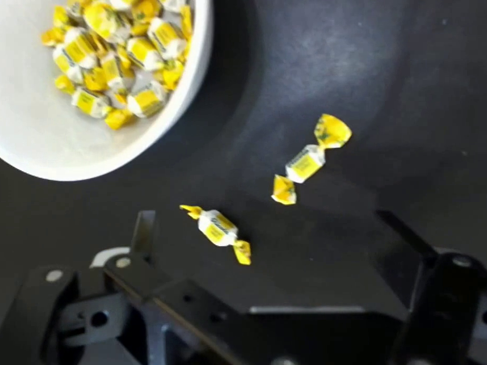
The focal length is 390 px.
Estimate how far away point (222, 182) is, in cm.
25.2
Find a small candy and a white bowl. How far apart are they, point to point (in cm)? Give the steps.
Small candy: pixel (218, 227), depth ≈ 24.3 cm
White bowl: pixel (56, 143), depth ≈ 23.9 cm
Difference in the image plane ≈ 11.3 cm
Depth difference = 24.3 - 23.9 = 0.4 cm
Total distance = sqrt(difference in the image plane^2 + depth difference^2) = sqrt(11.3^2 + 0.4^2) = 11.3 cm
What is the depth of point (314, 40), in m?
0.22
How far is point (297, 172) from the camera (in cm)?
21.9
